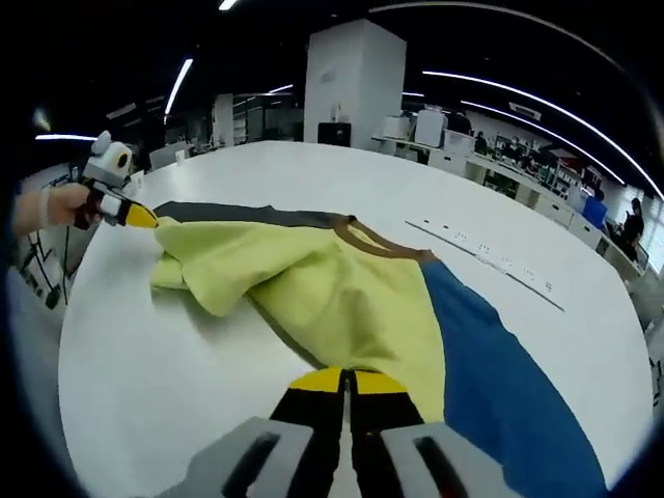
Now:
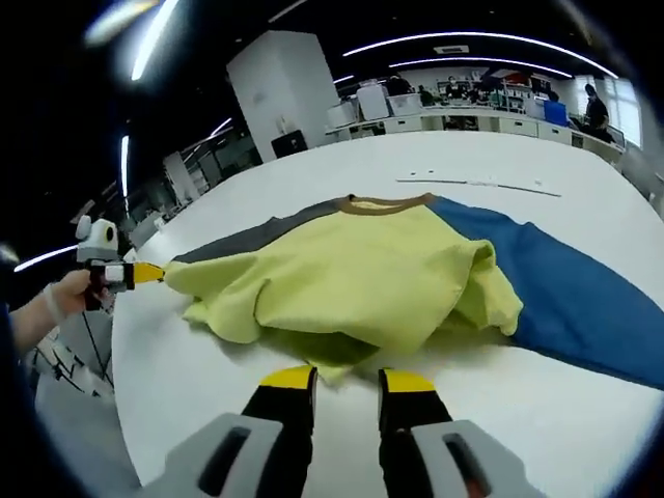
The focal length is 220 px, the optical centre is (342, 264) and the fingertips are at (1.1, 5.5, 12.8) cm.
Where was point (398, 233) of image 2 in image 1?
[374, 279]
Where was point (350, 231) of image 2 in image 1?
[331, 255]
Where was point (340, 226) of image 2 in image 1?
[324, 246]
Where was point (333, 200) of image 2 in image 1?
[332, 215]
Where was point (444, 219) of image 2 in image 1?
[428, 285]
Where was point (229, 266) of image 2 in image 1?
[210, 240]
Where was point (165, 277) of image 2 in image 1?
[156, 229]
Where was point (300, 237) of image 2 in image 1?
[283, 239]
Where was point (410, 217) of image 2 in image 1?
[396, 267]
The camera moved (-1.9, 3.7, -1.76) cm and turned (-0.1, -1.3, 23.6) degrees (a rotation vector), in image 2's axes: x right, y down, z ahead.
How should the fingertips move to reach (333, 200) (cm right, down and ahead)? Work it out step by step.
Match in image 1: (332, 215)
Lens distortion: small
Without the rotation = (332, 215) rotated by (0.1, 1.3, -23.6) degrees = (318, 222)
Shift in y = 222 − 200 = 22 px
Pixels from centre = 222 − 264 = -42 px
Depth = (focal length × move down − pixels from centre × move ahead) ÷ shift = (220 × 3.7 − (-42) × (-1.76)) ÷ 22 = (814 − 73.92) ÷ 22 = 740.08 ÷ 22 = 33.6 cm
Right of the camera ≈ -1.5 cm
Down from the camera ≈ -10.1 cm
From the fingertips = (right, down, depth) − fingertips = (-1.5, -10.1, 33.6) − (1.1, 5.5, 12.8) = (-2.6, -15.6, 20.8) cm
Would closing now pinch that exact spot? no
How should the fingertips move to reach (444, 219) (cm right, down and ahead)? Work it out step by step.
Match in image 1: (428, 285)
Lens distortion: too large to triangulate
Estimated depth ≈ 21.1 cm
Right of the camera ≈ 10.7 cm
Down from the camera ≈ -4.8 cm
From the fingertips = (right, down, depth) − fingertips = (10.7, -4.8, 21.1) − (1.1, 5.5, 12.8) = (9.6, -10.3, 8.3) cm
Would closing now pinch that exact spot? no
